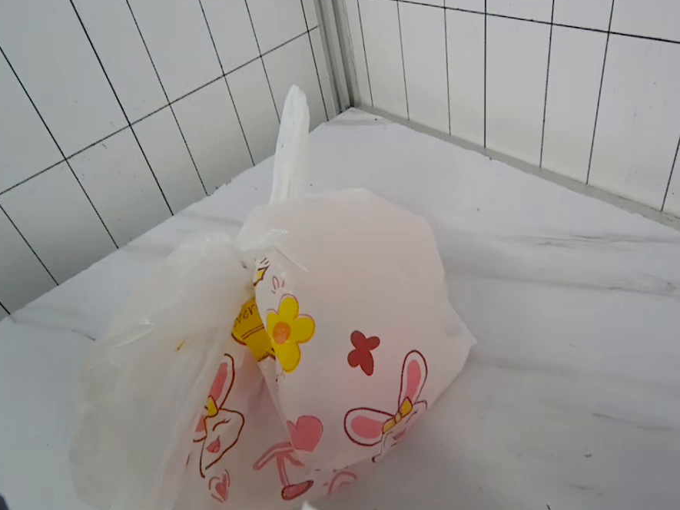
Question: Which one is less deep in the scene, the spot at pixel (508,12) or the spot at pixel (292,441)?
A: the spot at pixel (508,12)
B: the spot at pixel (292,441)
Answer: B

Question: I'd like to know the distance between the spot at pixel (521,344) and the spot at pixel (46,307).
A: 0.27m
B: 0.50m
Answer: B

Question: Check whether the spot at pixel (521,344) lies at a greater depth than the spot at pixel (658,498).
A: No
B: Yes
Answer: B

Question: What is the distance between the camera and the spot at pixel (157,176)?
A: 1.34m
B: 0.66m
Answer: B

